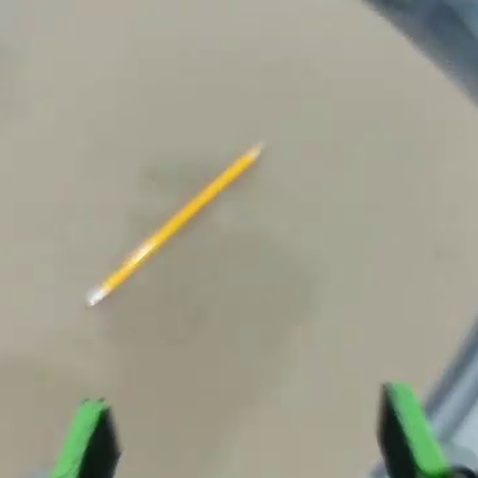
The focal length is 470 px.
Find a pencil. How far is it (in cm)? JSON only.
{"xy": [177, 224], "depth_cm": 34.2}
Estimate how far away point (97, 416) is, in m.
0.123
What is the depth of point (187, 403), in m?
0.371
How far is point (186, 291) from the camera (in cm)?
35.3
